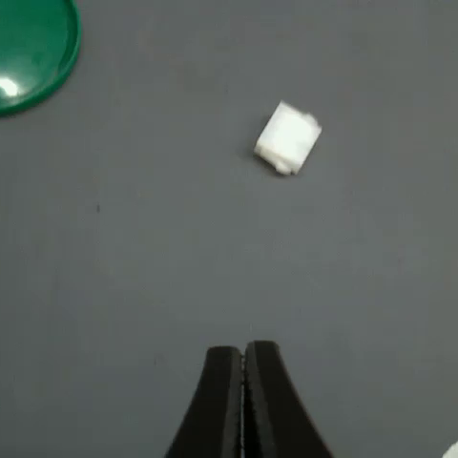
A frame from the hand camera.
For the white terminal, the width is 2.4 cm.
